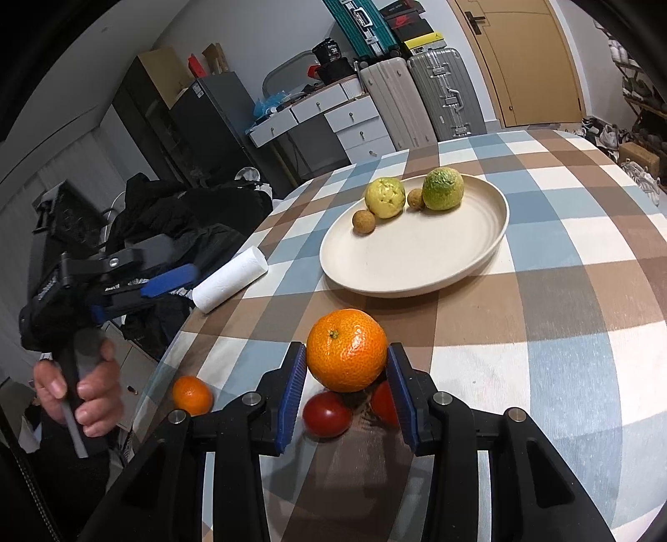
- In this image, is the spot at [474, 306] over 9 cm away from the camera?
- yes
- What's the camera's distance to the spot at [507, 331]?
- about 14.3 cm
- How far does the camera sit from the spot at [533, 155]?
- about 27.1 cm
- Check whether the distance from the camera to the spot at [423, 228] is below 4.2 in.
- no
